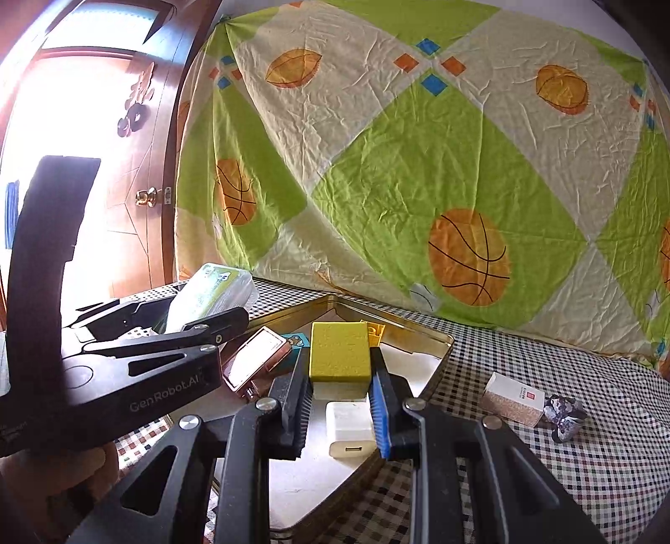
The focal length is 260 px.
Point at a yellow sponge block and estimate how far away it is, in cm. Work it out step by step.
Location: (340, 373)
Opposite edges: (310, 360), (369, 360)
Apparent span = 369 - 310 = 59 px
True span: about 2.4 cm
Distance = focal length * true span / apparent span = 260 * 2.4 / 59 = 10.6 cm
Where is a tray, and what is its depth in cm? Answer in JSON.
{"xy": [322, 484], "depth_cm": 14.3}
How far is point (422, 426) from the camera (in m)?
0.067
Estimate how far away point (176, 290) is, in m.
0.465
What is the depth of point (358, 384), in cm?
9.8
